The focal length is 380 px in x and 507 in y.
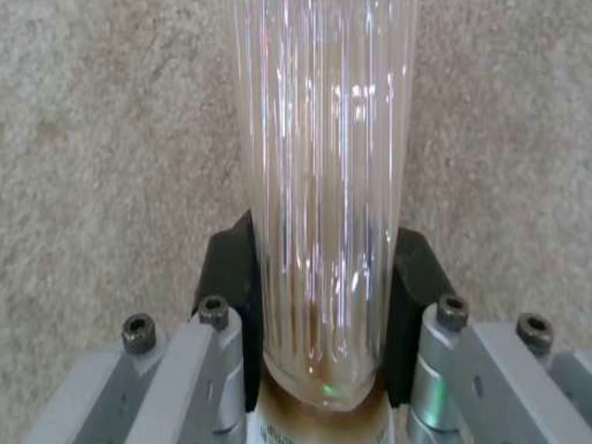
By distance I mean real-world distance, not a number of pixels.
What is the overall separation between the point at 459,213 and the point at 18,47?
221mm

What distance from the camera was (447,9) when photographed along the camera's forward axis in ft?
0.520

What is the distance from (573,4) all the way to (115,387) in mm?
188

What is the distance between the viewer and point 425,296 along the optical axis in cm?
9.3

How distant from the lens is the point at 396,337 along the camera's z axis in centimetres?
9.8

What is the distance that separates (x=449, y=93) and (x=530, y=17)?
36mm

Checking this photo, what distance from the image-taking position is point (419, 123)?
164mm

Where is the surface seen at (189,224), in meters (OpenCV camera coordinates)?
(-0.052, 0.001, 0.181)

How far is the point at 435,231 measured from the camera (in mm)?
168

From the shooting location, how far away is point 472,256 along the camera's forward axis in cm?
16.7

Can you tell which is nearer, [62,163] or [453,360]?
[453,360]

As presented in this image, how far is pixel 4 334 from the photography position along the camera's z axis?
19.9 cm

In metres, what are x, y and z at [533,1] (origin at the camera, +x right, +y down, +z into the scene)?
(0.095, -0.066, 0.155)

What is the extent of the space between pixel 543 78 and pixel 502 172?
3.2cm

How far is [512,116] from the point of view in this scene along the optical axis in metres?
0.160

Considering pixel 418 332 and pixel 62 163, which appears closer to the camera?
pixel 418 332
